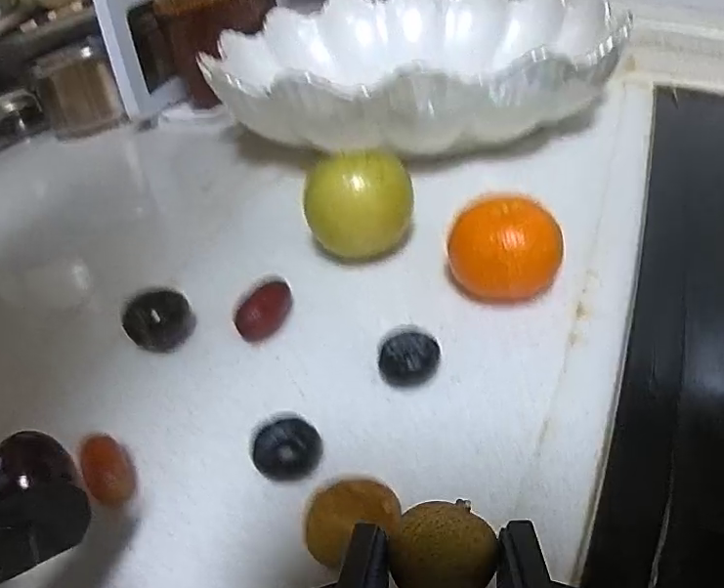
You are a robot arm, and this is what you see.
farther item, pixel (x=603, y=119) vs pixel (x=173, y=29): Pixel (x=173, y=29)
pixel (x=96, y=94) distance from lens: 512 millimetres
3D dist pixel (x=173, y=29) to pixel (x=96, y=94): 121 millimetres
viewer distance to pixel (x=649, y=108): 377 millimetres
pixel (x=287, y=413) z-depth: 205 millimetres
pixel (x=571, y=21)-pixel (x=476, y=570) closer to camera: Pixel (x=476, y=570)
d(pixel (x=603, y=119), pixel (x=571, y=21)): 105 millimetres
